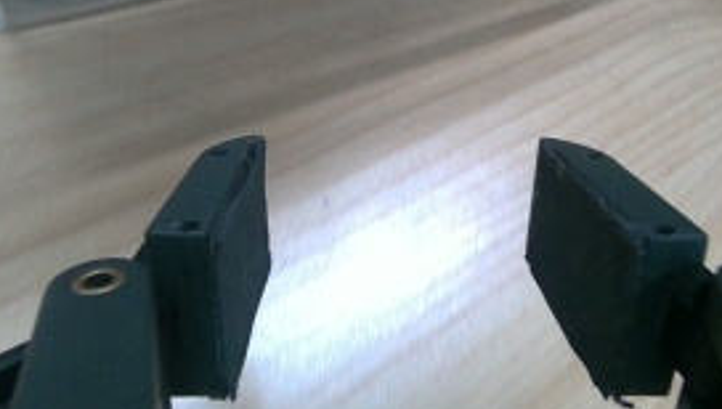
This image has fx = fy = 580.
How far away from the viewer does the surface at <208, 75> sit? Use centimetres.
18.4 centimetres

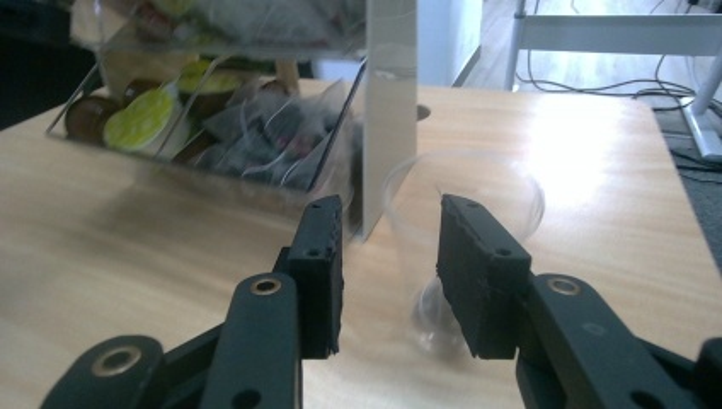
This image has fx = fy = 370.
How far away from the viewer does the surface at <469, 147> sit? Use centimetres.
36.7 centimetres

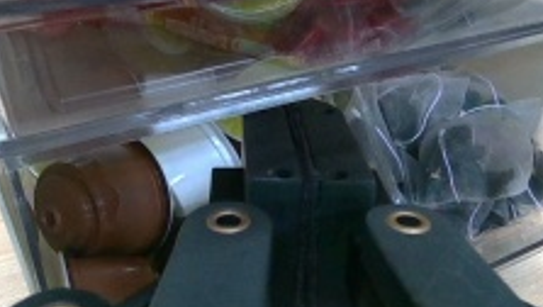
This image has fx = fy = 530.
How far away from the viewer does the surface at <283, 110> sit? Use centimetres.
12.7 centimetres

